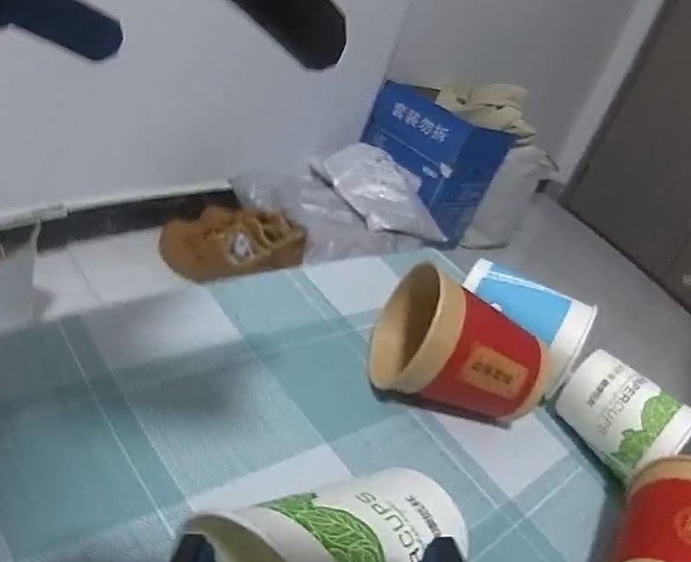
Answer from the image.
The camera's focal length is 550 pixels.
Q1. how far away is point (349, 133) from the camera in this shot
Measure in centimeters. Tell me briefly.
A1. Depth: 137.7cm.

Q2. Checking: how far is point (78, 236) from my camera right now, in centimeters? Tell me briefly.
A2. Maybe 99.7cm.

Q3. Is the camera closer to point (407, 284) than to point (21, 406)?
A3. No

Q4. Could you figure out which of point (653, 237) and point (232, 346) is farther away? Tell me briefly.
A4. Looks like point (653, 237).

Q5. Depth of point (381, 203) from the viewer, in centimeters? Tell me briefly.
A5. Maybe 122.5cm.

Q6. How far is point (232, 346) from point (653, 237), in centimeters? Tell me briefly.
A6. ~244.3cm

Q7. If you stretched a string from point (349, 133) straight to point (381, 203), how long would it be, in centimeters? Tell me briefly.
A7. Just about 26.6cm.

